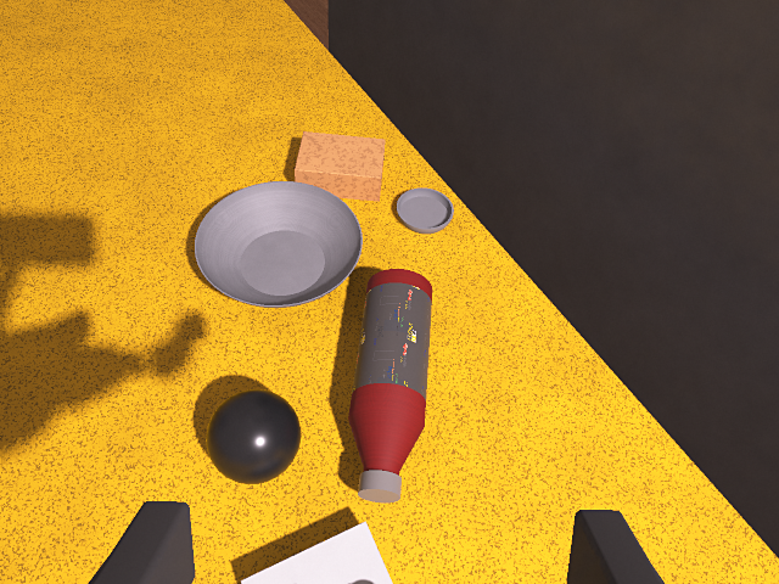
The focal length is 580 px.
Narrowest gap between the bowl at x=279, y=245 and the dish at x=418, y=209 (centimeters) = 5.8
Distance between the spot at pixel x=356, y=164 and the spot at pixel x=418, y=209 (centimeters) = 7.9
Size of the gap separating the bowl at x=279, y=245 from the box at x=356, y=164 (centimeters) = 2.2
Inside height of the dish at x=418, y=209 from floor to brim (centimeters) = 0.8
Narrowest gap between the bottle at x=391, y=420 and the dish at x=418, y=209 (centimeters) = 9.1
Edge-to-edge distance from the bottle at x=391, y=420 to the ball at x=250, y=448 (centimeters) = 3.5
